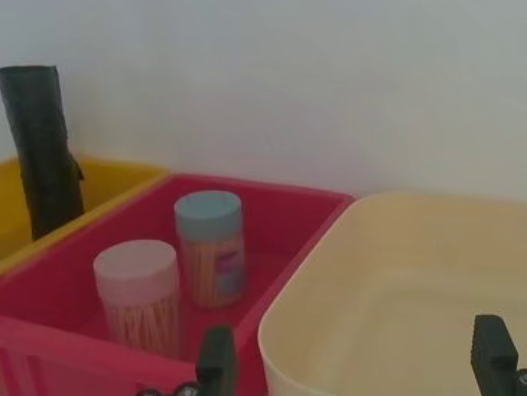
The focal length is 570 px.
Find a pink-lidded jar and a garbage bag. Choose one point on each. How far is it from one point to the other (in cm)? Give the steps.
Pink-lidded jar: pixel (137, 270), depth ≈ 33.8 cm
Garbage bag: pixel (32, 97), depth ≈ 45.8 cm
Gap across the image ≈ 18.0 cm
Depth gap = 45.8 - 33.8 = 12.0 cm
Distance = √(gap across the image² + depth gap²) = √(18.0² + 12.0²) = 21.6 cm
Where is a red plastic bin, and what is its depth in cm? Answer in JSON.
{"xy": [38, 297], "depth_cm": 37.7}
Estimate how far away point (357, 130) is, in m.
0.471
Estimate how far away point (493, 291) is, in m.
0.455
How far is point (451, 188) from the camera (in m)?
0.465
